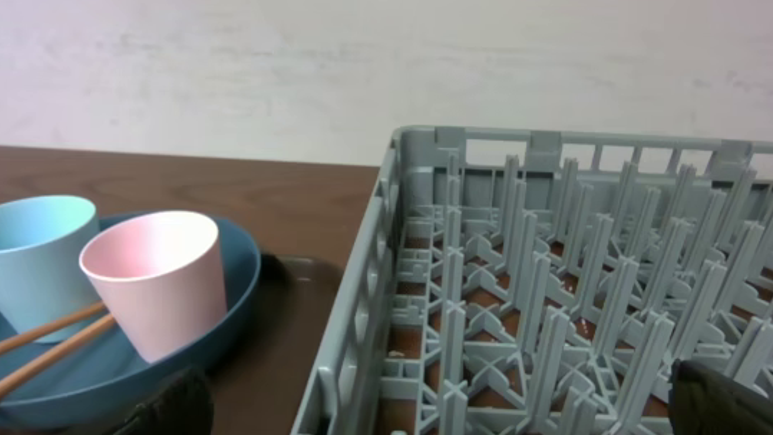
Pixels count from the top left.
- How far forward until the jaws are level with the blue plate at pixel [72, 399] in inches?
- 4.1 inches
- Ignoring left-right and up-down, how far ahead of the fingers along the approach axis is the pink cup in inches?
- 5.9 inches
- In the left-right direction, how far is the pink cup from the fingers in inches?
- left by 6.2 inches
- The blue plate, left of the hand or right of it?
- left
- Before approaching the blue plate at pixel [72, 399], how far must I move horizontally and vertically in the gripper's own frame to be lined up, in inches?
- left by 7.2 inches, down by 4.0 inches
